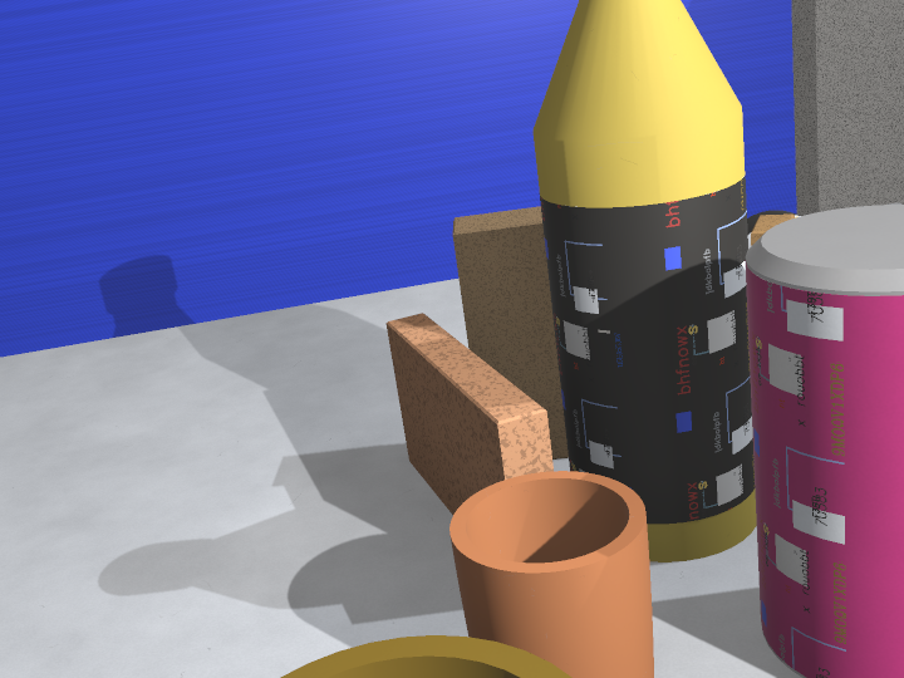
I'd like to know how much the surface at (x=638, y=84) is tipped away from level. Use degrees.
64 degrees
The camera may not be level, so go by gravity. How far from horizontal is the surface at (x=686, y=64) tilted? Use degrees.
64 degrees
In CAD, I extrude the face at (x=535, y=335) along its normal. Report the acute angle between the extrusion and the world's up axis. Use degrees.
90 degrees
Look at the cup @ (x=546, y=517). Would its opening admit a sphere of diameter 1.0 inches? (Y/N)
Y
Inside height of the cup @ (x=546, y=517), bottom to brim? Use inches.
1.9 inches
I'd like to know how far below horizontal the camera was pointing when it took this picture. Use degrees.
20 degrees
